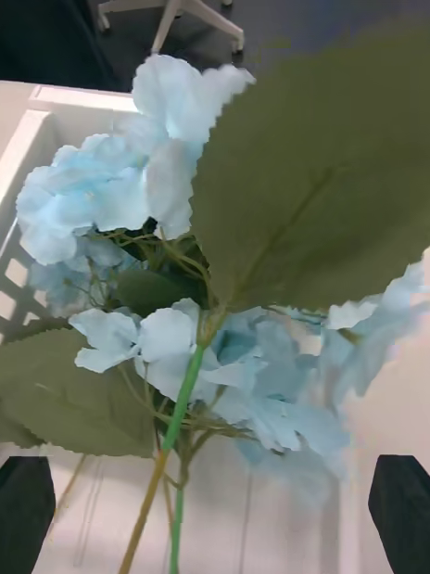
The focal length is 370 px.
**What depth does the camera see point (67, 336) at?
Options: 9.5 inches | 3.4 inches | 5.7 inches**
9.5 inches

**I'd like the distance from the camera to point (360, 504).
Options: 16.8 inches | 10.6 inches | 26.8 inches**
10.6 inches

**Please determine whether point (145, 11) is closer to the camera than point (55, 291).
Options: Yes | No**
No

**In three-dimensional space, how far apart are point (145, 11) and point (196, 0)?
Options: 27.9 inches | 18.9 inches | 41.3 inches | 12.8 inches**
12.8 inches

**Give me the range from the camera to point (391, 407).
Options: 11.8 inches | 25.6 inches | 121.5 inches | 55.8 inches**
11.8 inches

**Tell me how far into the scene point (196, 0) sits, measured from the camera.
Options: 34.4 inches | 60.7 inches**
60.7 inches

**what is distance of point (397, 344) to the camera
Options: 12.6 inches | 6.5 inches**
12.6 inches

